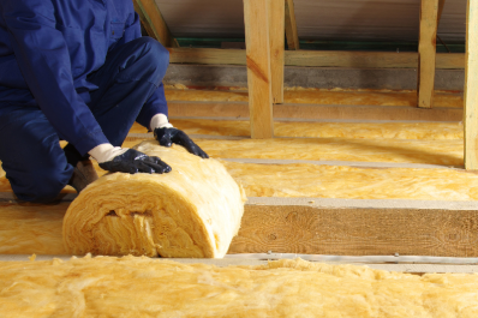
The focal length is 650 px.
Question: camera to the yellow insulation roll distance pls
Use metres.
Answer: 1.80 meters

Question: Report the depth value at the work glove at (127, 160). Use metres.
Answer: 1.83 meters

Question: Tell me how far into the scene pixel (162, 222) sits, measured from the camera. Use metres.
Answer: 1.80 meters

